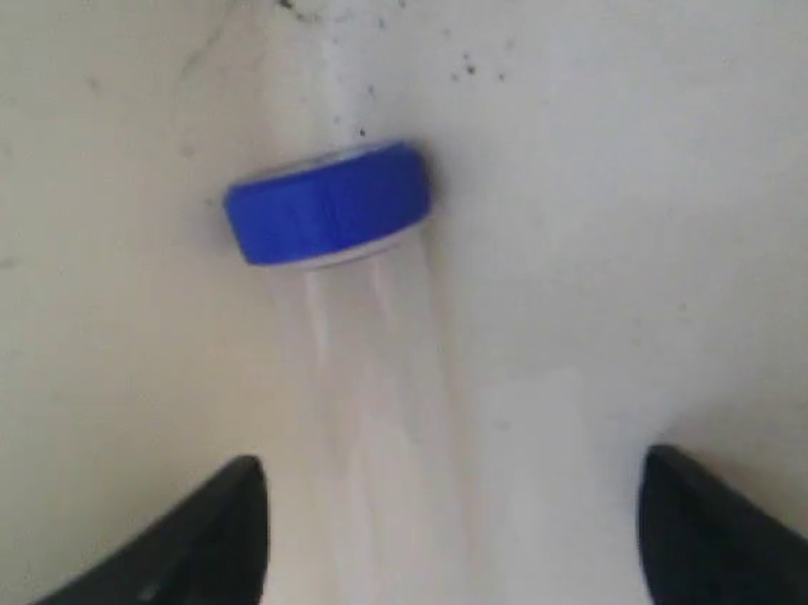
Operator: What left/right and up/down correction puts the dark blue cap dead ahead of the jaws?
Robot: 1.7 cm to the left, then 5.1 cm up
